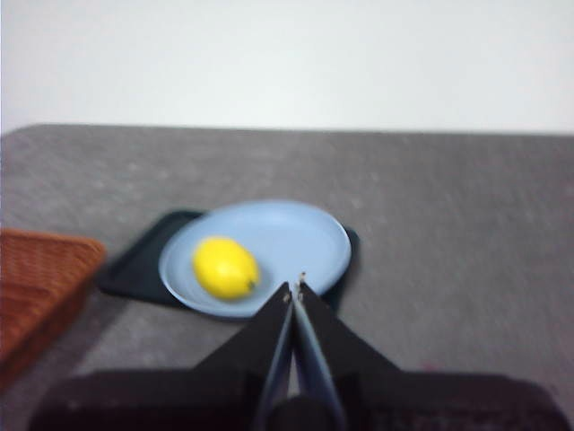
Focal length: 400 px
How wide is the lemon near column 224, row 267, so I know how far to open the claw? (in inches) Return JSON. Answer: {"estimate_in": 2.8}
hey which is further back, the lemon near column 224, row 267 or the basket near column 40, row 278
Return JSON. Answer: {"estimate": "basket"}
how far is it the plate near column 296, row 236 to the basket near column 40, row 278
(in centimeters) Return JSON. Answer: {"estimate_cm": 28.5}
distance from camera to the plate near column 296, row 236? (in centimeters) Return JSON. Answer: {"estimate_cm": 47.9}
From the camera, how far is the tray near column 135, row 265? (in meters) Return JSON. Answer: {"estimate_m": 0.473}
